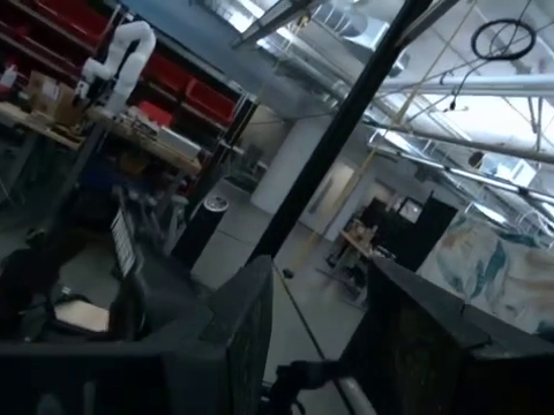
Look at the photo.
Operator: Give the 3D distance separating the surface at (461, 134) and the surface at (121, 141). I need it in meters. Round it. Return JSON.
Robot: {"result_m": 3.93}
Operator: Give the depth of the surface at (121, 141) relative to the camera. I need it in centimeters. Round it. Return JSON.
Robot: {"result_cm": 279}
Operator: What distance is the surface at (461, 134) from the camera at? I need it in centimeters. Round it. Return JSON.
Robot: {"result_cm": 461}
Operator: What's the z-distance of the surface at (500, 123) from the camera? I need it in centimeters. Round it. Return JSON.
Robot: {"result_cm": 393}
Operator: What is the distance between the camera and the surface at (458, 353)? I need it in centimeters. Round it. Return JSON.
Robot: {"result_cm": 6}
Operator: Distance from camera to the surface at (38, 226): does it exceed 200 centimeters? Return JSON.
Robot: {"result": true}
